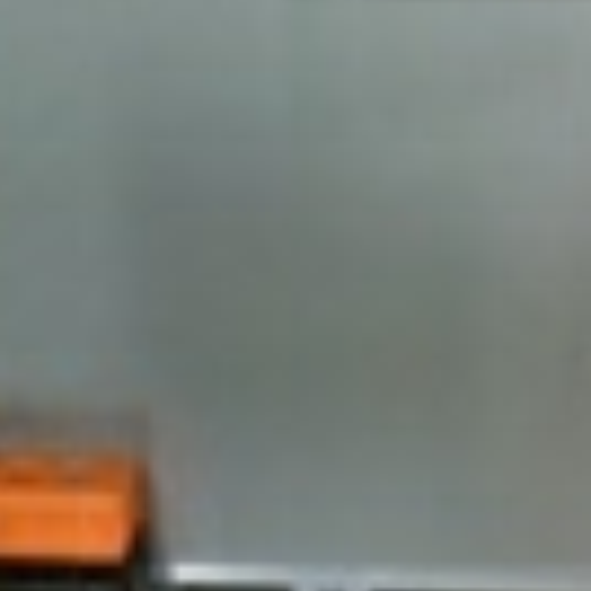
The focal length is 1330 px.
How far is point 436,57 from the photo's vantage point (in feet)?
0.748

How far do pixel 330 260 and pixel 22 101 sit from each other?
61 millimetres

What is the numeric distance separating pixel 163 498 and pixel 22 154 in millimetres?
72

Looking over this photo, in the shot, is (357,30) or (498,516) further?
(498,516)

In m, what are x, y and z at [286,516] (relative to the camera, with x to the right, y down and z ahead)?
(-0.002, 0.043, 0.260)

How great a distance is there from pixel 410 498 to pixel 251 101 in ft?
0.269

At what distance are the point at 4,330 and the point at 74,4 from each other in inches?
2.45

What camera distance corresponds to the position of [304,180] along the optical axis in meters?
0.237

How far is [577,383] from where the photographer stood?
24.5 cm

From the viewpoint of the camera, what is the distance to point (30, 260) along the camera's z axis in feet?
0.807

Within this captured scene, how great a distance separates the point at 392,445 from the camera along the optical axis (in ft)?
0.828

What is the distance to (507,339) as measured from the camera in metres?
0.243

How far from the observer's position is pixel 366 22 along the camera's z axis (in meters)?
0.227

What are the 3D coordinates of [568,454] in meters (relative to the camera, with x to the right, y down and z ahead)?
(0.051, 0.030, 0.250)

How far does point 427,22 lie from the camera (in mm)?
226

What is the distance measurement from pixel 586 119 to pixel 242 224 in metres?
0.062

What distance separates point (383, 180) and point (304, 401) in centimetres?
4.5

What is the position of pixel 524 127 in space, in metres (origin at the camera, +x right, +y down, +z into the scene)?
(0.039, -0.029, 0.230)

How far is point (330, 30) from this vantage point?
228 mm
